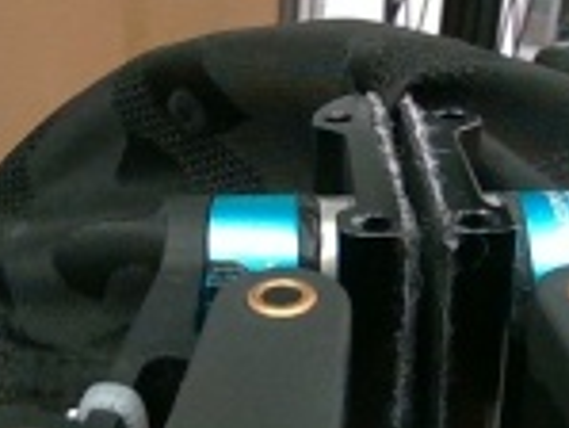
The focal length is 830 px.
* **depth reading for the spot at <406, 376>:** 87 millimetres
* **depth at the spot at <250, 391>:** 62 millimetres
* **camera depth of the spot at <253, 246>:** 85 millimetres
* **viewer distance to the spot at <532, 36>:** 2961 millimetres
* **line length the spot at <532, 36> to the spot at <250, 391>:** 3110 millimetres
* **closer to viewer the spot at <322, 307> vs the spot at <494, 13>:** the spot at <322, 307>
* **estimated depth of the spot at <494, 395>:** 85 millimetres
